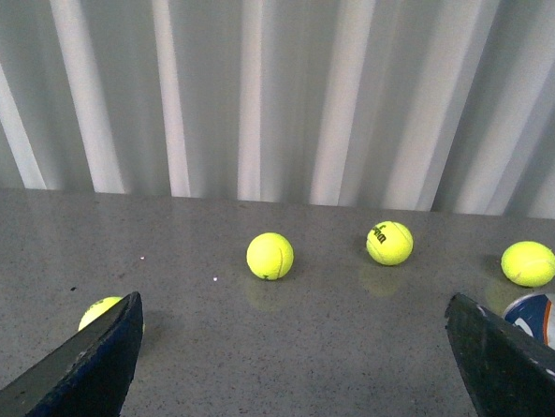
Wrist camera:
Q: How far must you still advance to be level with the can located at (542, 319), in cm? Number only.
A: 16.8
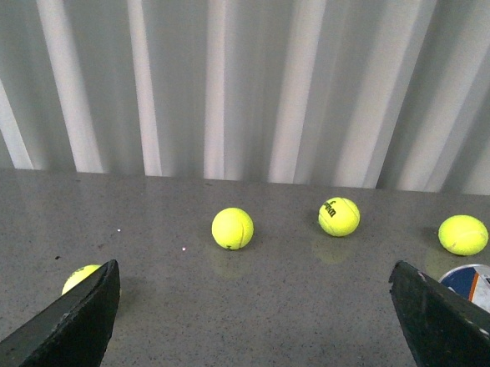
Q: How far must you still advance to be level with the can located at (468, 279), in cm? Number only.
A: 16.8
